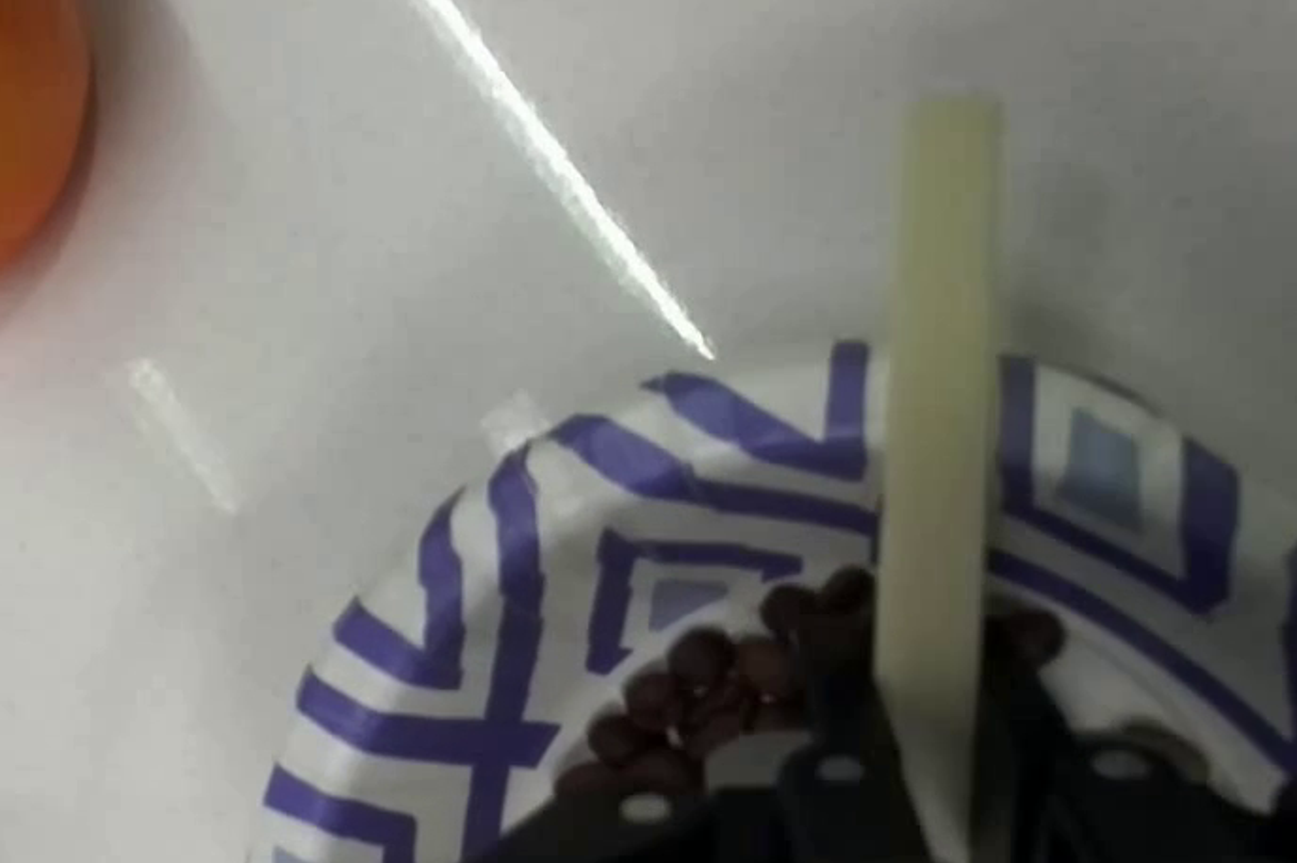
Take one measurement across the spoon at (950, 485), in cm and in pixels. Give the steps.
Physical span ≈ 1.2 cm
Edges: (883, 482), (994, 487)
Apparent span = √((994 - 883)² + (487 - 482)²) = 111 px
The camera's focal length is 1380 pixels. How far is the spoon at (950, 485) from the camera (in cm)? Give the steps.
Depth = focal length · physical span / apparent span = 1380 · 1.2 / 111 = 14.9 cm
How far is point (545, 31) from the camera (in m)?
0.19
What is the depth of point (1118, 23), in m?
0.18
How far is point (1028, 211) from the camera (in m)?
0.18
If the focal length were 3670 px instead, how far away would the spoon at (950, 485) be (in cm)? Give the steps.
Depth = focal length · physical span / apparent span = 3670 · 1.2 / 111 = 39.7 cm
